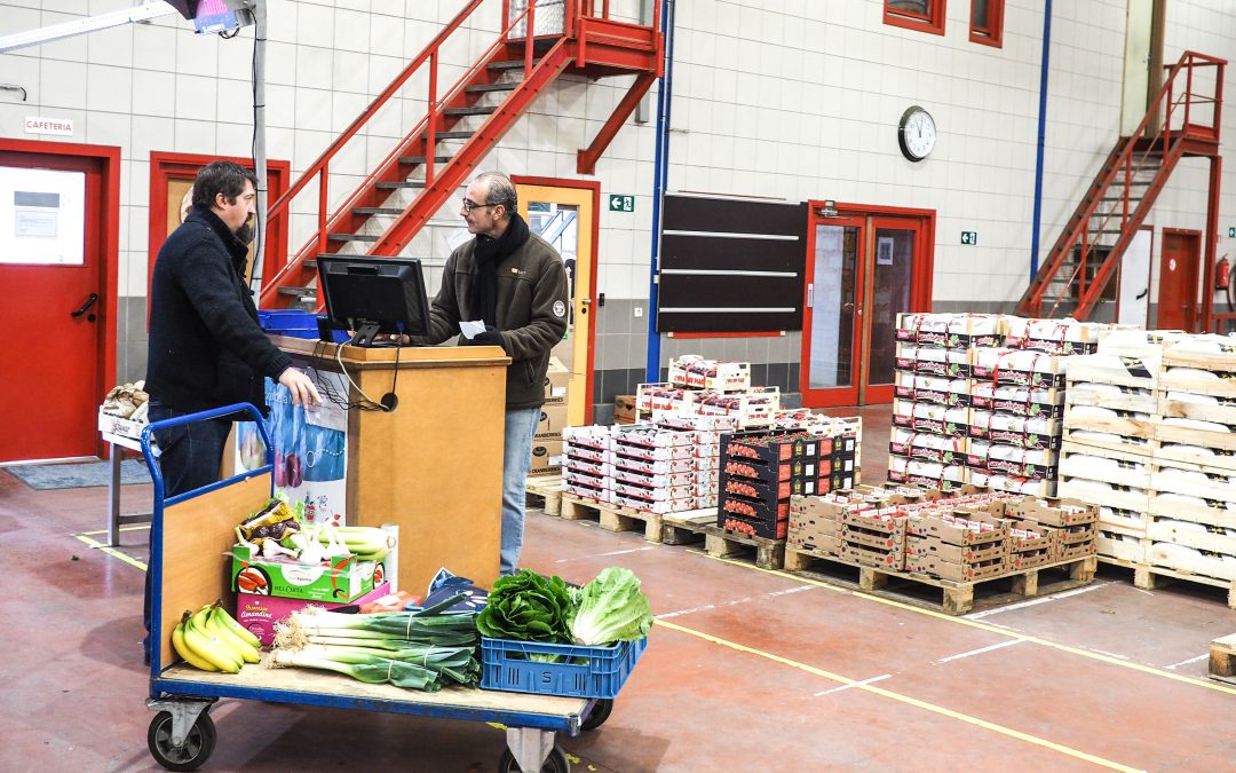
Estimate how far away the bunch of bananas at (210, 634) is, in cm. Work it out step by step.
Endpoints: (170, 641), (259, 641)
Actual span ~ 30.3 cm
Span in the image = 259 - 170 = 89 px
Focal length ~ 1300 px
Distance = focal length * actual span / span in the image = 1300 * 30.3 / 89 = 442.6 cm
